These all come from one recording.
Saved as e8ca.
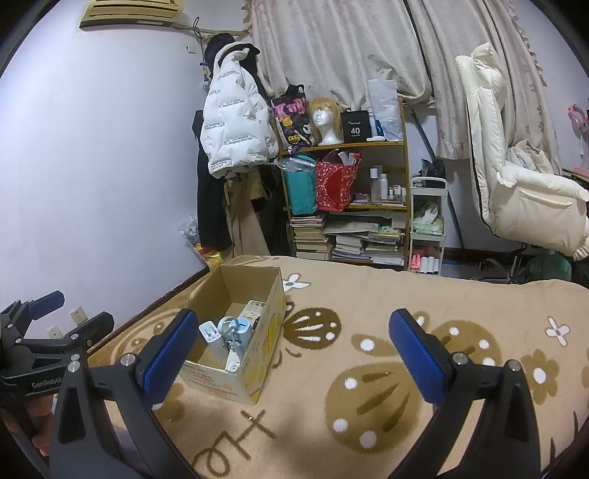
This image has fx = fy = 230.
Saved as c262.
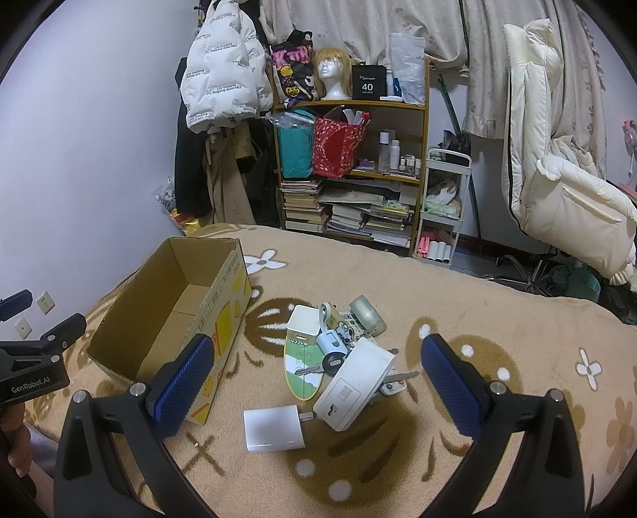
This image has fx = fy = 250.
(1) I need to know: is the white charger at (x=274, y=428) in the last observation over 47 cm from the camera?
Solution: No
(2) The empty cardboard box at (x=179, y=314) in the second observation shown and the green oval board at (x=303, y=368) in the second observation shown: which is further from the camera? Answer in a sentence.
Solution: Given the empty cardboard box at (x=179, y=314) in the second observation shown and the green oval board at (x=303, y=368) in the second observation shown, the farther one from the lens is the empty cardboard box.
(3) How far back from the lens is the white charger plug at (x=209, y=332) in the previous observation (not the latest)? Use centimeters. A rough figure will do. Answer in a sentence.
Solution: The range from the camera to the white charger plug at (x=209, y=332) in the previous observation (not the latest) is 37 cm.
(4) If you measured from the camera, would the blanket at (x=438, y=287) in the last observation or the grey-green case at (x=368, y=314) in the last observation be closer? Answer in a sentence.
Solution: Of the blanket at (x=438, y=287) in the last observation and the grey-green case at (x=368, y=314) in the last observation, the camera is closer to the grey-green case.
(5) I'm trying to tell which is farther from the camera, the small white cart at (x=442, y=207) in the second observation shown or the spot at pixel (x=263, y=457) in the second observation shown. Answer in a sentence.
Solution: Between the spot at pixel (x=263, y=457) in the second observation shown and the small white cart at (x=442, y=207) in the second observation shown, the one that lies farther from the camera is the small white cart at (x=442, y=207) in the second observation shown.
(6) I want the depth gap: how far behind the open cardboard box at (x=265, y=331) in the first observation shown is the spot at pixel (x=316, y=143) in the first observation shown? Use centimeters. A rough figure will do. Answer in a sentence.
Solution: Taking the open cardboard box at (x=265, y=331) in the first observation shown as the reference, the spot at pixel (x=316, y=143) in the first observation shown is farther away by 83 cm.
